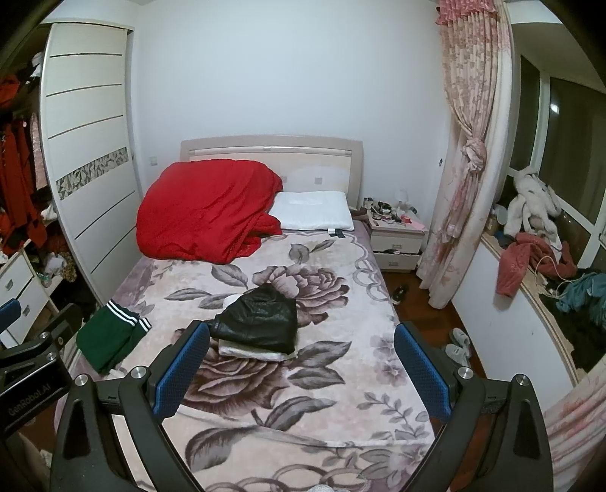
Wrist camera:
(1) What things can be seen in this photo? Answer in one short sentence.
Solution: There is a bed with a red bundle of bedding, a white pillow, folded dark and green clothes, a wardrobe, a small bedside cabinet, curtains, and clothes on a window ledge.
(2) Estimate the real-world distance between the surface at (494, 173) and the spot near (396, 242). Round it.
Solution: 0.8 meters
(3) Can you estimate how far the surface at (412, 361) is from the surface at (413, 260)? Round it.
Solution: 1.5 meters
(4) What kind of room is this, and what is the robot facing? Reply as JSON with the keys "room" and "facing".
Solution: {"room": "bedroom", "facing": "bed"}
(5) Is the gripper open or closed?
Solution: The gripper is open, with its two jaws spread wide apart.
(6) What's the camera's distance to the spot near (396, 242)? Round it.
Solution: 1.4 meters
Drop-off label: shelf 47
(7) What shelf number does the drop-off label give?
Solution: Shelf 47
